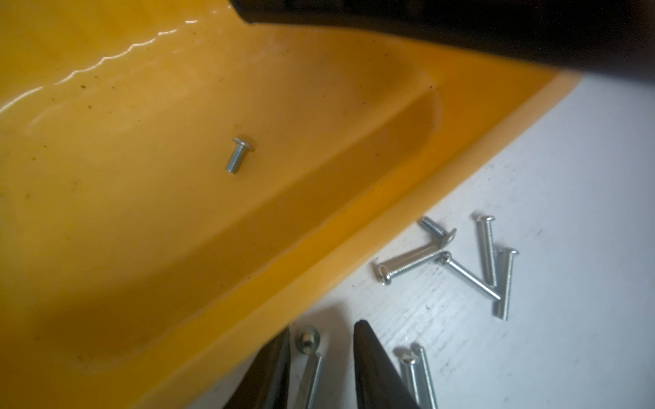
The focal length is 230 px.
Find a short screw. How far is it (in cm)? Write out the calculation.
Pixel: (244, 147)
Endpoints: (227, 164), (245, 141)
Apparent size = √((245 - 227)² + (164 - 141)²) = 29 px
Physical size ≈ 1.4 cm
Distance = focal length × physical size / apparent size = 230 × 1.4 / 29 = 11.1 cm
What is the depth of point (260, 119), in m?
0.123
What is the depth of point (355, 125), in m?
0.126
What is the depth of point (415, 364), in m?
0.101
